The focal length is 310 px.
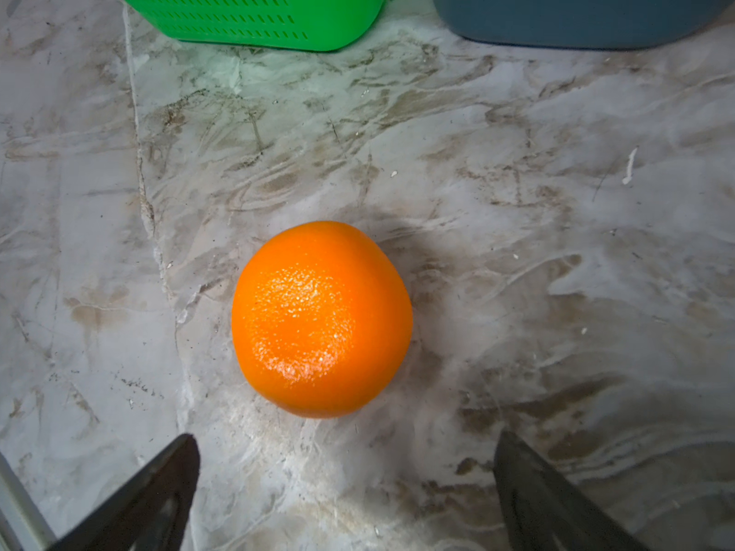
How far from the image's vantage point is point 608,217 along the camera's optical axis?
0.15 metres

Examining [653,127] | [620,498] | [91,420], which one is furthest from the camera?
[91,420]

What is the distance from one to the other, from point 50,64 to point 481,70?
0.40 meters

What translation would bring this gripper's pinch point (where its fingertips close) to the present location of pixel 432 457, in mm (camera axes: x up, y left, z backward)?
(-25, -35, -45)

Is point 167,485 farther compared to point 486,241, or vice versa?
point 486,241

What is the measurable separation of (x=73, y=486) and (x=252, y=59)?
286 millimetres

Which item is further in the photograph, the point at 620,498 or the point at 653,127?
the point at 653,127

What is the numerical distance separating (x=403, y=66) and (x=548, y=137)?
0.310 ft

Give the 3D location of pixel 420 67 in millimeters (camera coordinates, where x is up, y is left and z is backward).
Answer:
(119, -32, -191)

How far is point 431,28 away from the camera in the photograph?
0.20 meters

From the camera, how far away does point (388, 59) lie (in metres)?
0.20

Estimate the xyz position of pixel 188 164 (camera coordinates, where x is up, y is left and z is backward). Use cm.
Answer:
(7.5, 12.9, -21.4)

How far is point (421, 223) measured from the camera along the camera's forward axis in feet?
0.55

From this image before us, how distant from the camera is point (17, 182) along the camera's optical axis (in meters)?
0.25

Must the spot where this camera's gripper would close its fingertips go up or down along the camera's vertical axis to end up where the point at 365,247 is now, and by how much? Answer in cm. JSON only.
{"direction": "up", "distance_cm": 6.1}

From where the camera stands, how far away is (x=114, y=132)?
0.24 m

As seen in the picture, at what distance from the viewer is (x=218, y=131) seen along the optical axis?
0.21 m

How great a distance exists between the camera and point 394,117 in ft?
0.61

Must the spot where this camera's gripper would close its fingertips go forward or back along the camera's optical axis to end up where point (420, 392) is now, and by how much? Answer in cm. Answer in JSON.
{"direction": "forward", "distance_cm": 5.2}

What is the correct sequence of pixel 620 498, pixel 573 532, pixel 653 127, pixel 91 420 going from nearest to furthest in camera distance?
pixel 573 532 < pixel 620 498 < pixel 653 127 < pixel 91 420

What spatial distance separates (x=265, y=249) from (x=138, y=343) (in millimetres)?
129

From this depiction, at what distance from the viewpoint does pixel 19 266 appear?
22.8 centimetres

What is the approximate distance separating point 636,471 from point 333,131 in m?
0.21

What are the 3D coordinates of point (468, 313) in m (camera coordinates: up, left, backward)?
(-0.017, -0.048, -0.152)

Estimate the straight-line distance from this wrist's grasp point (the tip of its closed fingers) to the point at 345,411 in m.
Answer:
0.02

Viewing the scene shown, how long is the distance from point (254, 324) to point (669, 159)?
0.644 ft

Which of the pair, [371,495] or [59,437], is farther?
[59,437]
